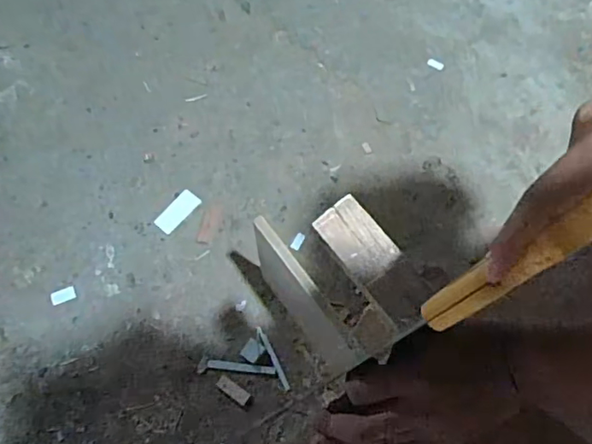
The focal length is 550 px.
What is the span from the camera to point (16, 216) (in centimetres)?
124.5

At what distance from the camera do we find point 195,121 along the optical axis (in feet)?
4.405

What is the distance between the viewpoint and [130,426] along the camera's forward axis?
3.592ft

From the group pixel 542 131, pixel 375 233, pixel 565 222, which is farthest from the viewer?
pixel 542 131

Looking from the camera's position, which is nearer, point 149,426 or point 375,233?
point 375,233

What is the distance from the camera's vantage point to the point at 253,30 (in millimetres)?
1426

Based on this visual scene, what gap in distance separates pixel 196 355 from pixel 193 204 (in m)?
0.340

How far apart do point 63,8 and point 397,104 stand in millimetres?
911

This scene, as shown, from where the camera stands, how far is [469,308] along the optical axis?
0.303 m

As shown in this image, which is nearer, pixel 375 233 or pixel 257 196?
pixel 375 233

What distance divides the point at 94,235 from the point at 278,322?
18.22 inches

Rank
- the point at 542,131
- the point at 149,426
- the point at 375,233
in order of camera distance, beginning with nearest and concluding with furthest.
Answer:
the point at 375,233
the point at 149,426
the point at 542,131

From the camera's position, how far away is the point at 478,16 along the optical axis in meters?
1.461

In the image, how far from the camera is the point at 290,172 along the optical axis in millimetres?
1320

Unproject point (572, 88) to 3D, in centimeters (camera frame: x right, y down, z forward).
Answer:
(69.3, -33.5, 137.1)

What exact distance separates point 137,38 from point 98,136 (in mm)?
296

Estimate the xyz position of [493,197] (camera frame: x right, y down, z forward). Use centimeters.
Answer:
(45.9, -5.7, 127.3)

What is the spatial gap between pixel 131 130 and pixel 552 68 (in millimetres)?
1067

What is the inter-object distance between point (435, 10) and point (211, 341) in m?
1.036

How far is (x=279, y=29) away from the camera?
142.7 centimetres

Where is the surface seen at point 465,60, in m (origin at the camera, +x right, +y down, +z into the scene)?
(0.438, -0.417, 1.410)

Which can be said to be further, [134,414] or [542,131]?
[542,131]

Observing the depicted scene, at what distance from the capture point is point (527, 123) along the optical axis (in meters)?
1.352
